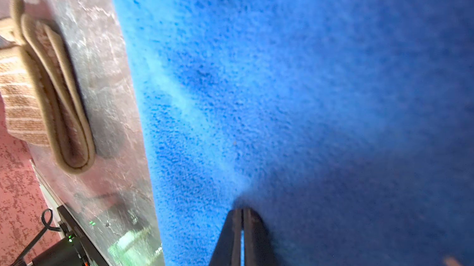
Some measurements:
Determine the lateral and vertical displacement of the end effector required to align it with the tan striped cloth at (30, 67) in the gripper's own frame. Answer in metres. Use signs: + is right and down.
[-0.172, -0.035]
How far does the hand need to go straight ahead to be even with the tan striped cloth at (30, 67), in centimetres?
10.2
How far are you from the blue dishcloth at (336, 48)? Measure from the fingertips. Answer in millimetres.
79
